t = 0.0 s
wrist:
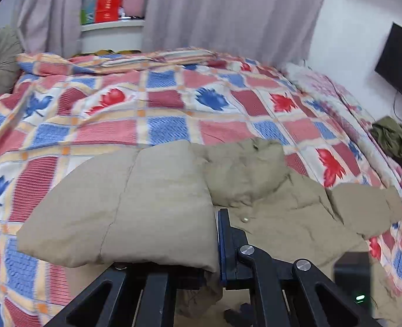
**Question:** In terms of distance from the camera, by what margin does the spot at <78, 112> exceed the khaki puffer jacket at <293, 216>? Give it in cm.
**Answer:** 5 centimetres

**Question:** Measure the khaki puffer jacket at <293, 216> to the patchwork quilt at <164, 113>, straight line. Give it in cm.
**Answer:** 37 centimetres

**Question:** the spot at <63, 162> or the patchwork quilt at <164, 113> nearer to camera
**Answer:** the spot at <63, 162>

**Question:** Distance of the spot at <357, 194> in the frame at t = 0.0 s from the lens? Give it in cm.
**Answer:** 34 centimetres

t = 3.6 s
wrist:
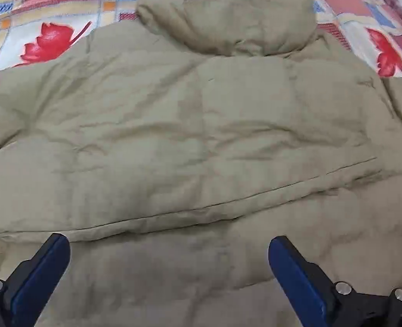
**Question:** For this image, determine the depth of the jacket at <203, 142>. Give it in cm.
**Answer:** 18 centimetres

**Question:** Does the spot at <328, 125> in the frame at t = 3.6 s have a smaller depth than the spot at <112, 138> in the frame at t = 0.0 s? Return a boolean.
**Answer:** true

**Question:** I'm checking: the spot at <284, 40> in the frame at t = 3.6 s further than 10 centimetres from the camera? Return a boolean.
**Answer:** true

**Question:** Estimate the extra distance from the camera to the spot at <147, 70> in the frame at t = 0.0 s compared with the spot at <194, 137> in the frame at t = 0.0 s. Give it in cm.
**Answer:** 13 centimetres

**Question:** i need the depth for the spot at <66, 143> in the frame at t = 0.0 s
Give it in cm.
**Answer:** 30 centimetres

